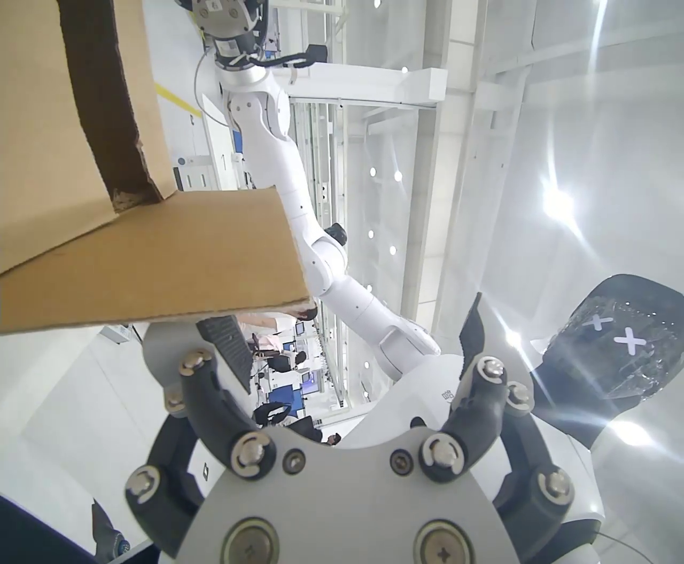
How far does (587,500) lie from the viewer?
0.266 metres

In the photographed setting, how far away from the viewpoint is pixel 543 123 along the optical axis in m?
3.321

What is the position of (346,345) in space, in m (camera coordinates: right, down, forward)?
(-0.088, 1.618, 6.561)

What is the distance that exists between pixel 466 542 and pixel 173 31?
4.415 m

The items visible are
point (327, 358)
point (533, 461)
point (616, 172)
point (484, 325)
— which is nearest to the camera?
point (533, 461)

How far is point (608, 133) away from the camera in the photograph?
261.0cm

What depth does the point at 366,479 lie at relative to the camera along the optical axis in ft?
0.180

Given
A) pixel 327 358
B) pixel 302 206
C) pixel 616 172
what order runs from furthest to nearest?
pixel 327 358, pixel 616 172, pixel 302 206

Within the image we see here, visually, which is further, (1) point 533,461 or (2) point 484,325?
(2) point 484,325

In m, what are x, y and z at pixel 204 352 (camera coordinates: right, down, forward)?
(-0.047, 0.023, 0.081)

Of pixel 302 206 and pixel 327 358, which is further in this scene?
pixel 327 358

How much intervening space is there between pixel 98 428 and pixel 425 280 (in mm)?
5372

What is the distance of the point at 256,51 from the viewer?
1.106 feet

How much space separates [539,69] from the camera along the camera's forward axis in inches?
126.04

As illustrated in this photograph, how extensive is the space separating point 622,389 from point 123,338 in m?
1.876

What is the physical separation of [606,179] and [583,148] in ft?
1.606

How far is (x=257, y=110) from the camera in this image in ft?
1.188

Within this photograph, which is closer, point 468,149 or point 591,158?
point 591,158

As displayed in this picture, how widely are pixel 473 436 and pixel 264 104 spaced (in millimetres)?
459

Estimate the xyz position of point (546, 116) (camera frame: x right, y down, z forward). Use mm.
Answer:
(2671, -2263, 3270)

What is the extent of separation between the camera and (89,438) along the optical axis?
3.340 feet

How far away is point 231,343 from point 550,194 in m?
4.548

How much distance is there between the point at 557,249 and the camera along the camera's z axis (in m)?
3.457
